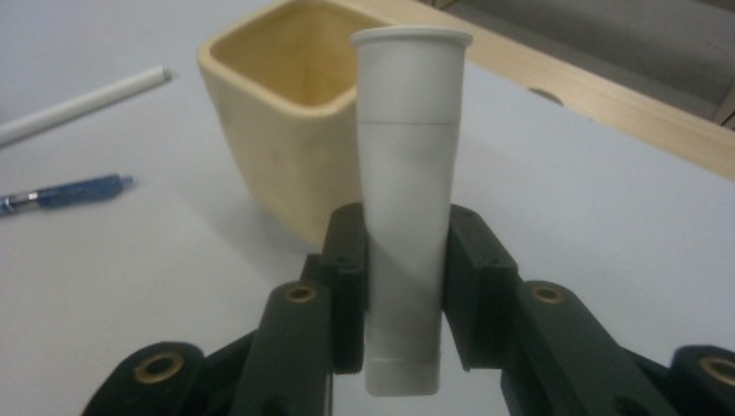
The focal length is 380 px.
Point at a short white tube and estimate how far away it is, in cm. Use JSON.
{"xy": [409, 56], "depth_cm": 7.5}
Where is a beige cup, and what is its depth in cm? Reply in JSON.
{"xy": [279, 63], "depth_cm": 21.4}
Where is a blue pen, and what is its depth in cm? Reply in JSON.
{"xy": [103, 188], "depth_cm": 25.4}
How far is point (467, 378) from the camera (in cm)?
19.3
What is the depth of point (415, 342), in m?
0.090
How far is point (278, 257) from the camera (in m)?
0.233
